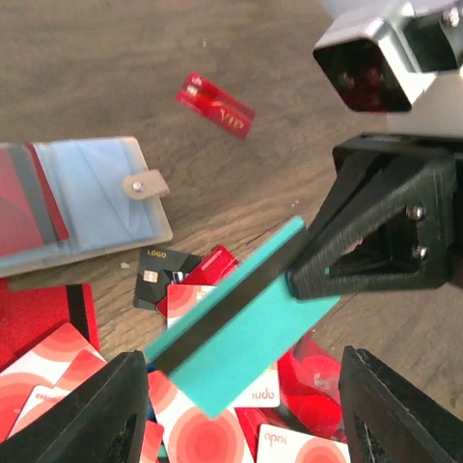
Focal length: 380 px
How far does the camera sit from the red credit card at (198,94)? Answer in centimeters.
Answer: 41.2 centimetres
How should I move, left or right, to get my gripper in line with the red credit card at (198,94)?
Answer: Left
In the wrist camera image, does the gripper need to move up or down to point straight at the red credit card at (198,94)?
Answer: Up
